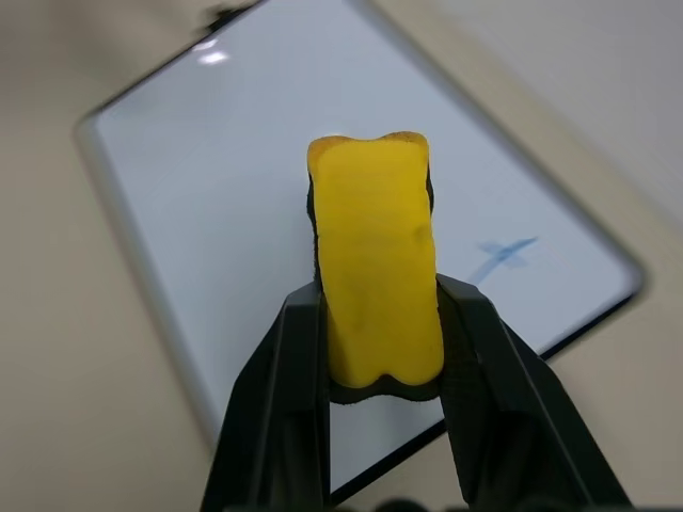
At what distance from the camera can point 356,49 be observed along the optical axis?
0.827ft

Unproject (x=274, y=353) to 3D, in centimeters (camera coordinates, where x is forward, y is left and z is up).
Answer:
(6.9, 1.0, -1.6)

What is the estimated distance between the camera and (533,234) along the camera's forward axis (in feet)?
0.637

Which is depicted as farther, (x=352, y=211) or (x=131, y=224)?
(x=131, y=224)

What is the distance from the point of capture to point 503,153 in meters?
0.213

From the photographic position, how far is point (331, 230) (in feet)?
0.295

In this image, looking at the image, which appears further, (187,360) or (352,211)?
(187,360)

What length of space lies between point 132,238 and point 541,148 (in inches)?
8.98

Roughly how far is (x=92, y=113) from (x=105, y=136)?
23 millimetres

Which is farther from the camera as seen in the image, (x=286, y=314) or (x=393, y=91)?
(x=393, y=91)

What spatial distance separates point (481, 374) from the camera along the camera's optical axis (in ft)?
0.217

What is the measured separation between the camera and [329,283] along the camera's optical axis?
8.5 centimetres

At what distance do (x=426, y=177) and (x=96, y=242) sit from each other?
0.213 meters

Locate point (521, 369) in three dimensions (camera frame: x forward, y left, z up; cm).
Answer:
(6.7, -3.0, -1.8)

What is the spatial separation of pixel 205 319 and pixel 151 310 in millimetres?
33

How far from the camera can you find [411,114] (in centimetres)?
23.1

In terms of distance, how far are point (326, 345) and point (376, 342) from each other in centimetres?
1.1

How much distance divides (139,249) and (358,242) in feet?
0.624

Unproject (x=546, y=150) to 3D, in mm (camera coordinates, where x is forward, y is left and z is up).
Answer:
(212, -107, 53)

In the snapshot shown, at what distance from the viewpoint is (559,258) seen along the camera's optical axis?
0.187 m

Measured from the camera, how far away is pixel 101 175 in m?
0.261
